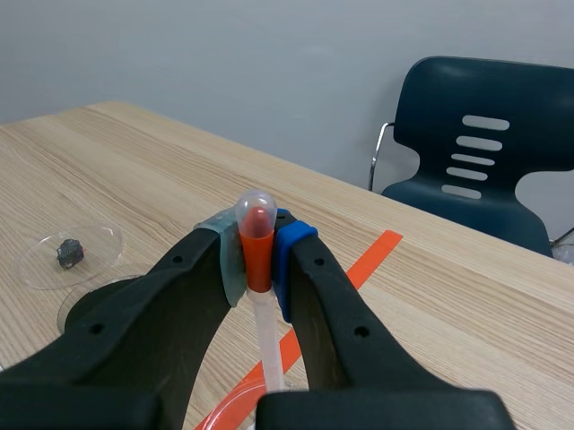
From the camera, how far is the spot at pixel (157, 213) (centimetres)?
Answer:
40.8 cm
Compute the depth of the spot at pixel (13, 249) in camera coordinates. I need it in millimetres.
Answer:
348 mm
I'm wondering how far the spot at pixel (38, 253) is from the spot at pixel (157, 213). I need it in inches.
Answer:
4.8 in
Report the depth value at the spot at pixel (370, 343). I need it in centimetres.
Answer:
6.1 cm
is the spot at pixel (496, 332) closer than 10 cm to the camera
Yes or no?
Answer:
no
